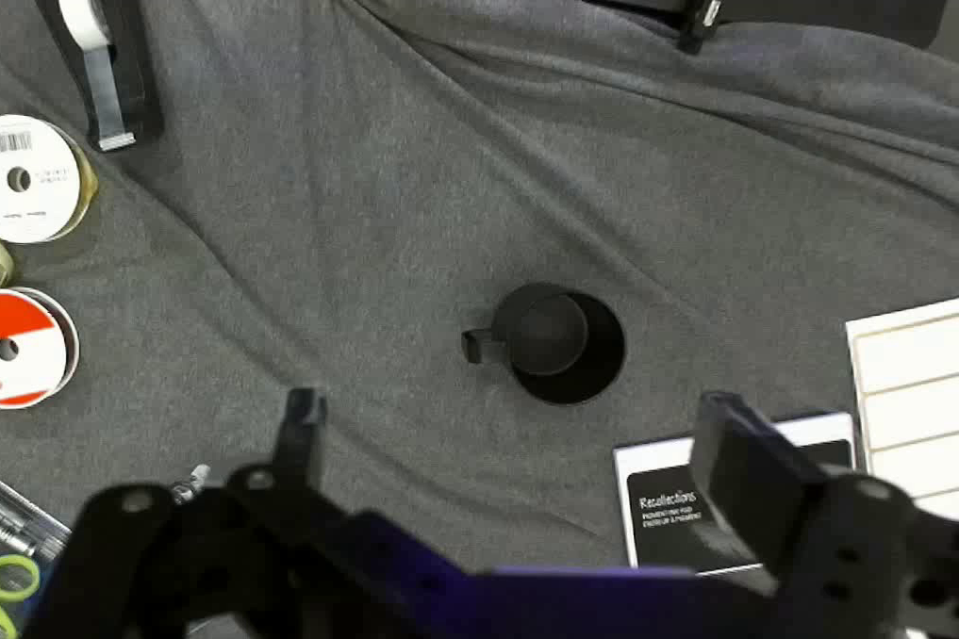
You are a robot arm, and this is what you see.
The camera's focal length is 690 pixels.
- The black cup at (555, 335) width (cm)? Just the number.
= 10.7
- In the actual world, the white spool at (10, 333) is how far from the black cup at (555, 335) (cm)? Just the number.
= 44.5
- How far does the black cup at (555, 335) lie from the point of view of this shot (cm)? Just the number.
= 56.6
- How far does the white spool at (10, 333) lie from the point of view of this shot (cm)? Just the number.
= 56.5
